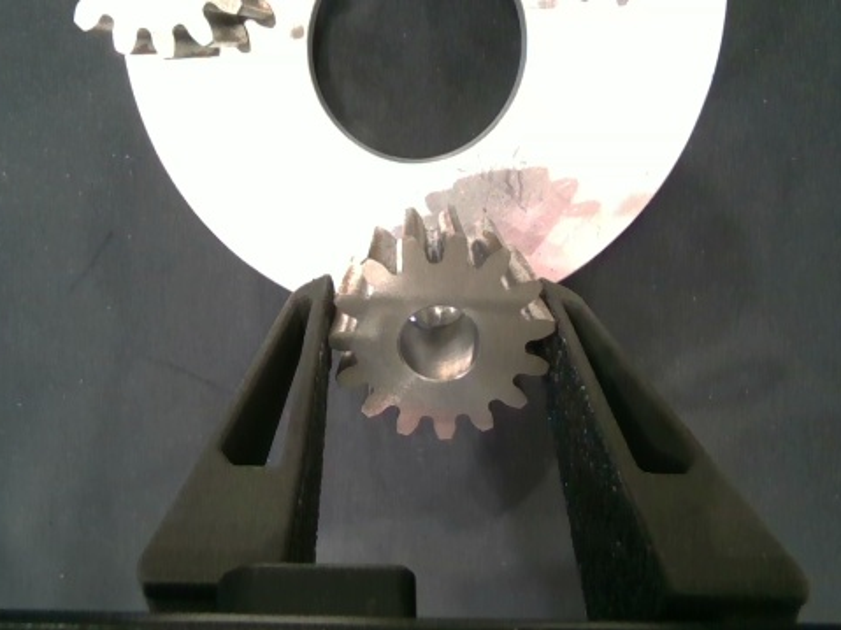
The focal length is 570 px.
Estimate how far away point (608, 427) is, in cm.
8.4
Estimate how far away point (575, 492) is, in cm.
9.6
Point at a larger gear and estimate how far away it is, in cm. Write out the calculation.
Pixel: (473, 322)
Endpoints: (339, 313), (545, 335)
Size in pixels = √((545 - 339)² + (335 - 313)²) = 207 px
True size ≈ 3.9 cm
Distance from the camera = focal length × true size / size in pixels = 570 × 3.9 / 207 = 10.7 cm
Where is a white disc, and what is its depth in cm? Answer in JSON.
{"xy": [288, 190], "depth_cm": 15.4}
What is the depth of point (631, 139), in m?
0.148
